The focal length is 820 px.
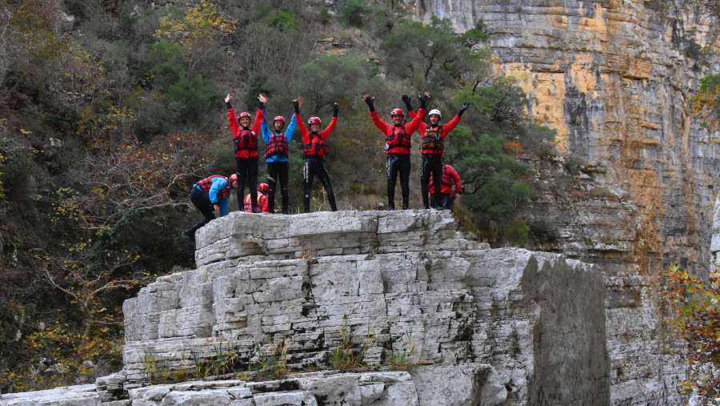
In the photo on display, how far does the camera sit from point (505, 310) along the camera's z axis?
34.2ft

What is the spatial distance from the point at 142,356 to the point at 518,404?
4.55 meters

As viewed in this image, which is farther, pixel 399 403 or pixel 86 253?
pixel 86 253

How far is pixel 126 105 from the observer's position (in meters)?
22.7

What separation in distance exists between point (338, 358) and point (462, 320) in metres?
1.61

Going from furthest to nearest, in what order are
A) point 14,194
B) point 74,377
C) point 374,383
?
point 14,194
point 74,377
point 374,383

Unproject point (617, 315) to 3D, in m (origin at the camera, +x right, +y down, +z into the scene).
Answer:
(8.62, 3.76, 27.48)

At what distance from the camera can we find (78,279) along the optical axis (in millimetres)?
17000

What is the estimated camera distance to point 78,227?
60.6 feet

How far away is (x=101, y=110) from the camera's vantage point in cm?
2177

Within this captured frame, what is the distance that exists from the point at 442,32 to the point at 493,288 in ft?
59.2

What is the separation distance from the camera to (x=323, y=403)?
29.5ft

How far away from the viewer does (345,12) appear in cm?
2838

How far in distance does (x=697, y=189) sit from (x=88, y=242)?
26.4 meters

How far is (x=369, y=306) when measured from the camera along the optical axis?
9781 millimetres

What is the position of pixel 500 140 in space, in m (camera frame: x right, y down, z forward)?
(4.06, -1.81, 23.72)

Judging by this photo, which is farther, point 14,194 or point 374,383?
point 14,194

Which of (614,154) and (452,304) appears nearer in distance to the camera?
(452,304)

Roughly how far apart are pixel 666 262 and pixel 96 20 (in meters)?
22.5

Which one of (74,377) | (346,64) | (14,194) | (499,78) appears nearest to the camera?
(74,377)

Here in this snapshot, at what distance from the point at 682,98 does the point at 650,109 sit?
2618 mm

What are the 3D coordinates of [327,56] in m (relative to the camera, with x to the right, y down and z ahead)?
(-0.92, -4.16, 23.31)

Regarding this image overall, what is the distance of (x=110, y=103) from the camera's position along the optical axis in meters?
22.1
